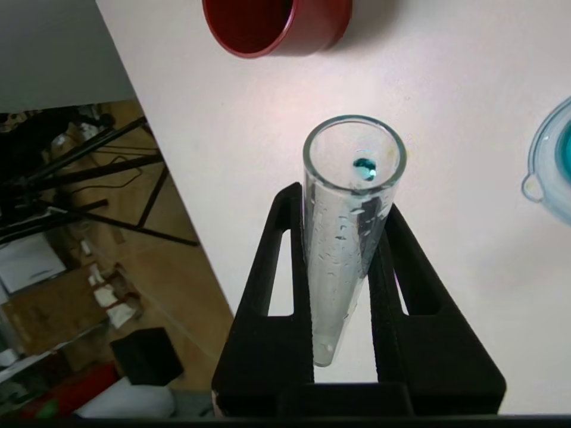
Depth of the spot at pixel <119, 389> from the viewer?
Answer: Around 223.0 cm.
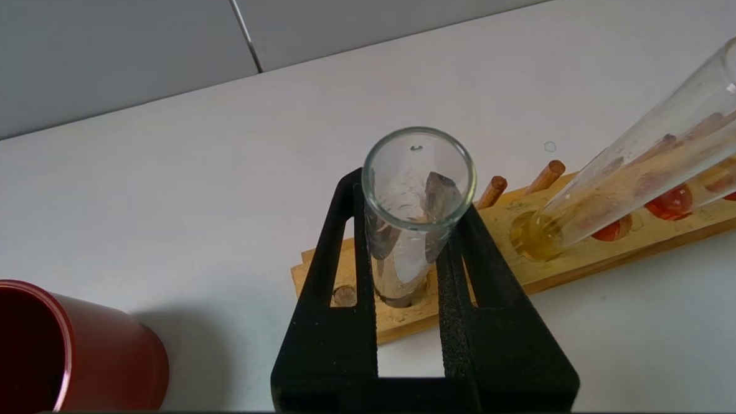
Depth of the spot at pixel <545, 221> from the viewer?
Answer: Around 15.8 cm.
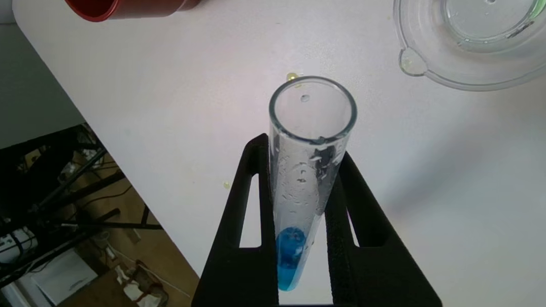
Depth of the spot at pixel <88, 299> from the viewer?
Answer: Around 203.0 cm.
